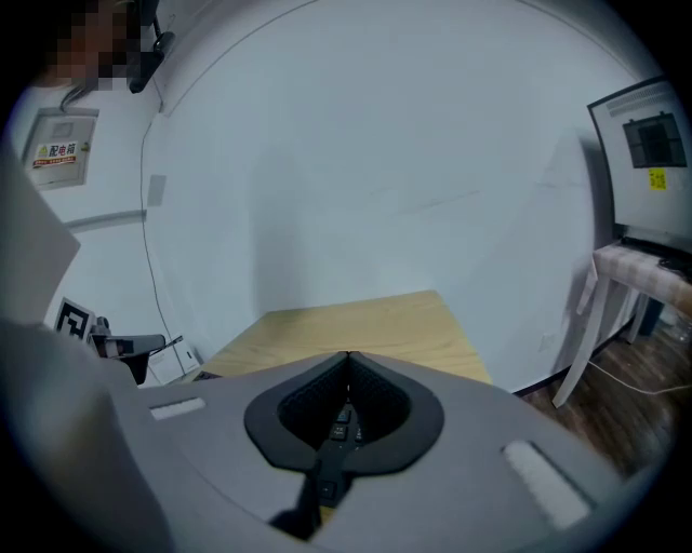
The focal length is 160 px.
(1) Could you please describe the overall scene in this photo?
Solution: The photo is a wide, fisheye view of an indoor room with plain white walls and a light wooden surface in front of the gripper. On the right, a screen-like panel with a yellow label stands by a table covered with a checked cloth, above a dark wood-look floor. On the left there is a wall-mounted box with a sign in Chinese, a hanging cable and a black-and-white square marker.
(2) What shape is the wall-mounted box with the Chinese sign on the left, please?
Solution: Roughly rectangular
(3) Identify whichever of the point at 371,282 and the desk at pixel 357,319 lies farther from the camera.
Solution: The point at 371,282
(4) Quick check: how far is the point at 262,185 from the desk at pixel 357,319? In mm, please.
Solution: 491 mm
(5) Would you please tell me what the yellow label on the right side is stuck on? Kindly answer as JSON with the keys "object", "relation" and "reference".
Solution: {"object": "yellow label", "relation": "on", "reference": "pale screen-like panel with a dark frame"}
